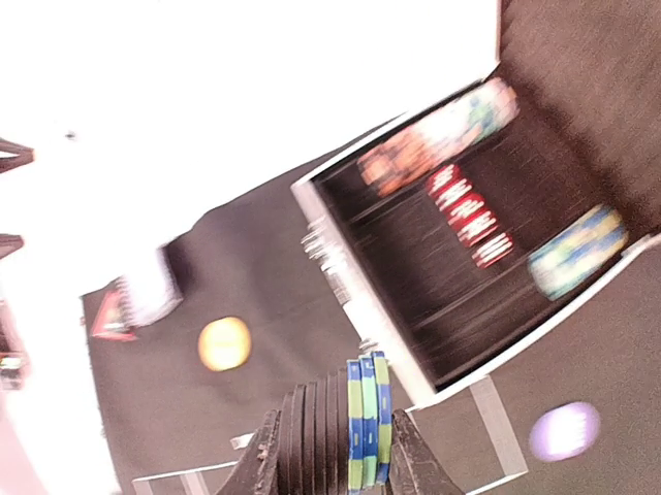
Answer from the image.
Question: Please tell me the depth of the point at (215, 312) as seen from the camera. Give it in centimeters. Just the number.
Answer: 33.1

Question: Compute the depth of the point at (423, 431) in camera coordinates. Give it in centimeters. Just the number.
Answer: 24.8

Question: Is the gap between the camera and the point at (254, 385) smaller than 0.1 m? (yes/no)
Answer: no

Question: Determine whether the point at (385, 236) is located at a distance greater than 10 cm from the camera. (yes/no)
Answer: yes

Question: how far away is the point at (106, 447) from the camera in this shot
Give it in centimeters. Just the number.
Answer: 34.6

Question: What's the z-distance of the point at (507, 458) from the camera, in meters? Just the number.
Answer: 0.221

